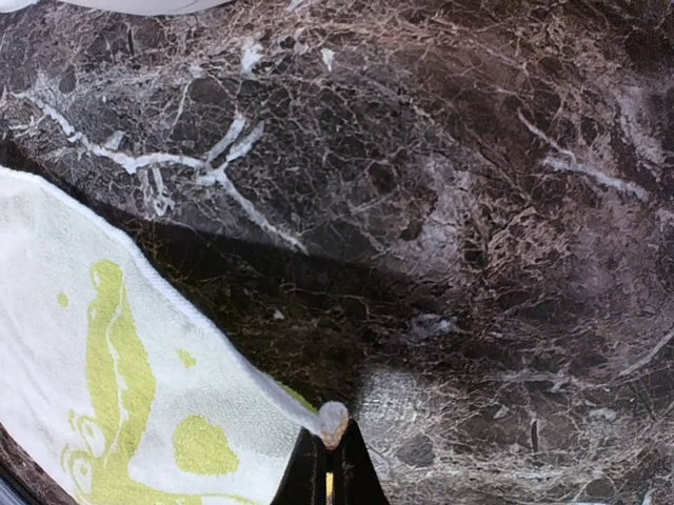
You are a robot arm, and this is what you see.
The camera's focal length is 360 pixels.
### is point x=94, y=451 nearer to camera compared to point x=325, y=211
no

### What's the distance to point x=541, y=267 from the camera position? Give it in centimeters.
10.9

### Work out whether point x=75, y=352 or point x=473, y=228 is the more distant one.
point x=75, y=352

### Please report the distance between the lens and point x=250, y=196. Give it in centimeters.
12.9

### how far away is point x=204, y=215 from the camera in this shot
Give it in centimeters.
13.4

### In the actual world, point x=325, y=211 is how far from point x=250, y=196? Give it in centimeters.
2.9

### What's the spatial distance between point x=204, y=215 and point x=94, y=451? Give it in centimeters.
17.6

